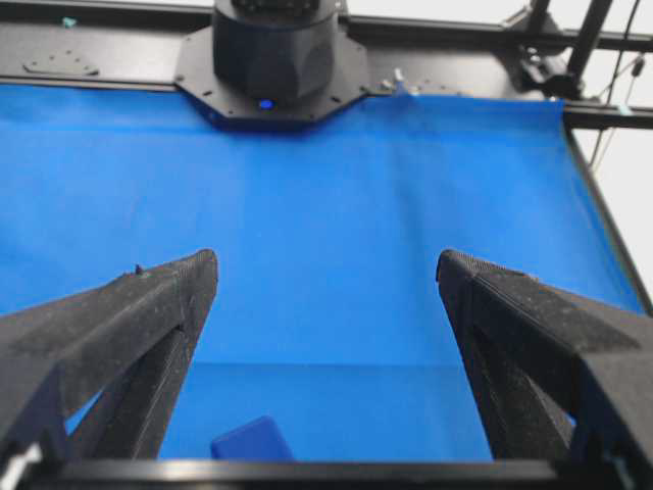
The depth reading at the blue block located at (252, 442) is 38.2 centimetres.
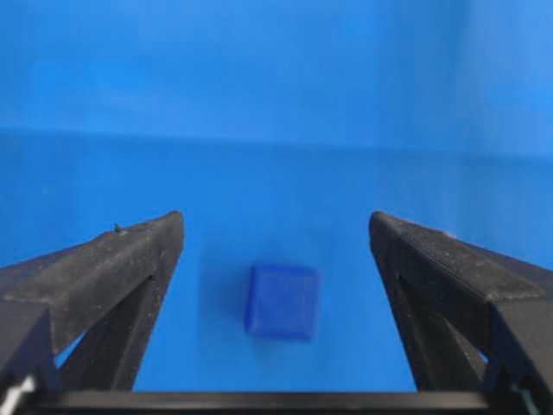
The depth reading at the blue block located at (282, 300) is 30.9 centimetres.
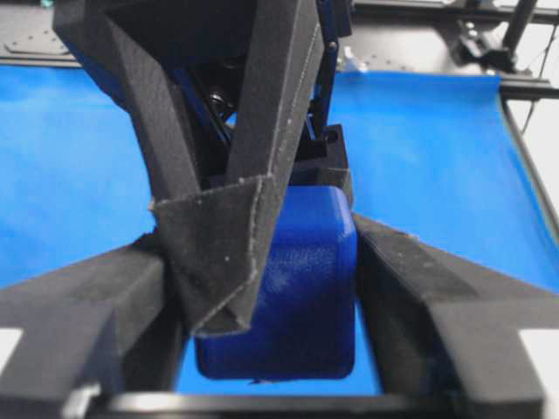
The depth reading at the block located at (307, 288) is 14.3 centimetres.
